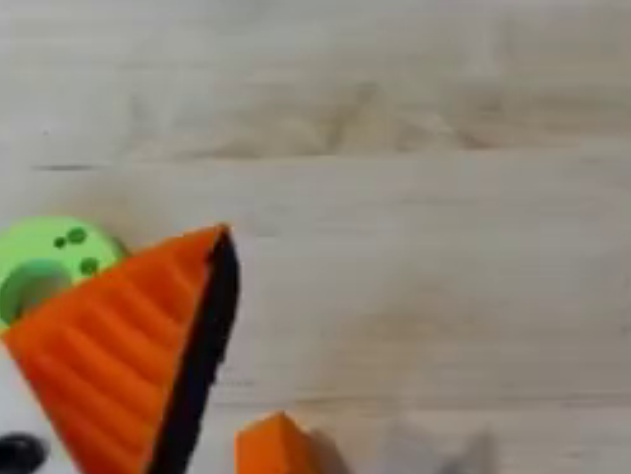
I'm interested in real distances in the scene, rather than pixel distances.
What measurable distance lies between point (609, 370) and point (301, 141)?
20.0cm

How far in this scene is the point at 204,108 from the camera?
523 millimetres

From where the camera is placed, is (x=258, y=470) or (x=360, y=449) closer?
(x=258, y=470)

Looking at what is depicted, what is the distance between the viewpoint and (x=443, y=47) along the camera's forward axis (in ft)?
1.670

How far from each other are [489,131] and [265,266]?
0.444 ft

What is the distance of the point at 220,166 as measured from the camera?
505 millimetres

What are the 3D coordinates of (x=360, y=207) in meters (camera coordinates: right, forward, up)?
(0.023, 0.478, 0.015)

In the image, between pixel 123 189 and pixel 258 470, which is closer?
pixel 258 470

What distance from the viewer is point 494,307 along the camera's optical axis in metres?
0.441

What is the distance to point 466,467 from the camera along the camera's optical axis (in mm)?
413

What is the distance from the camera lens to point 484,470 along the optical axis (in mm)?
411

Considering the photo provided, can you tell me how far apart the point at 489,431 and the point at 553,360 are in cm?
4.4

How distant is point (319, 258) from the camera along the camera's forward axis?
47.1 centimetres

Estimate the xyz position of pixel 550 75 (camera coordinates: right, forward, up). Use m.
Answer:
(0.126, 0.487, 0.087)

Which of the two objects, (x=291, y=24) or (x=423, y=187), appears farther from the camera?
(x=291, y=24)

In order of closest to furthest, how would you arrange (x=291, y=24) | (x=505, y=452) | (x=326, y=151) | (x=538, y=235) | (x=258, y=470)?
1. (x=258, y=470)
2. (x=505, y=452)
3. (x=538, y=235)
4. (x=326, y=151)
5. (x=291, y=24)

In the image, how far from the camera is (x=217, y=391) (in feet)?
1.484

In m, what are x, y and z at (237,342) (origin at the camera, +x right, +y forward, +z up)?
(-0.037, 0.461, -0.051)

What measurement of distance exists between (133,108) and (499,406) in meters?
0.262

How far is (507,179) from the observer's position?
0.467m

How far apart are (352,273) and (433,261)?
0.041 meters

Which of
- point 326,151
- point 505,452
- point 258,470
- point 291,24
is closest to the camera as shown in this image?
point 258,470
